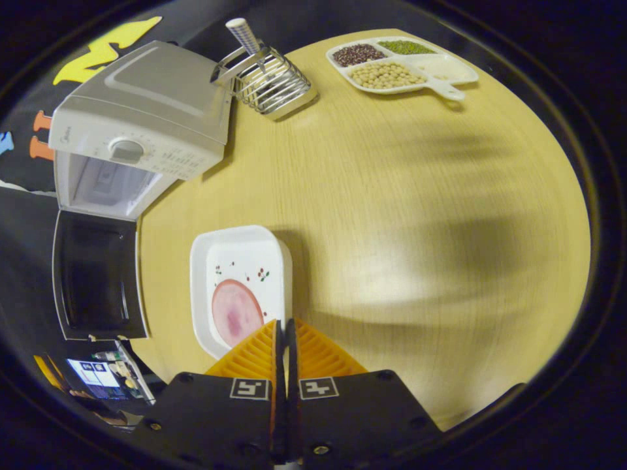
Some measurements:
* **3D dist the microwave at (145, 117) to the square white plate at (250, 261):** 20.8 cm
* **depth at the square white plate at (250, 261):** 18.3 cm
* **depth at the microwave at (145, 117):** 12.8 cm
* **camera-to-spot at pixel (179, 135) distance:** 17.0 cm
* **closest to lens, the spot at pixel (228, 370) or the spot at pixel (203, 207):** the spot at pixel (228, 370)
